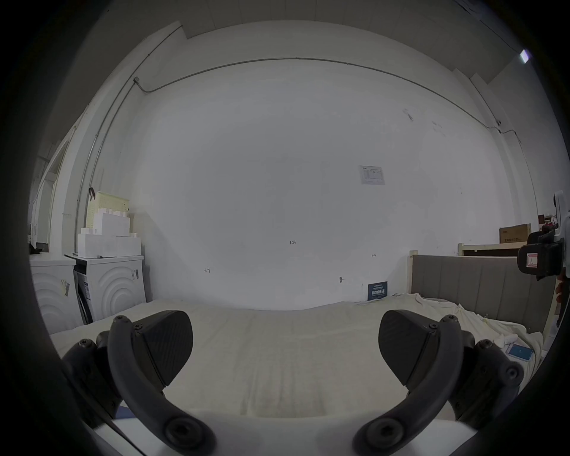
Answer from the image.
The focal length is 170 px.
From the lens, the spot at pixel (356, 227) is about 1177 mm away.
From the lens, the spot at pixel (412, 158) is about 1232 mm away.
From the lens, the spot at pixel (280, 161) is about 1225 mm away.
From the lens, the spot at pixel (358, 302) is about 1056 mm away.
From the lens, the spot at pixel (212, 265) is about 1158 mm away.
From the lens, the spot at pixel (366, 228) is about 1175 mm away.
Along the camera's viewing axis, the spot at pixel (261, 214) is 1188 mm out.
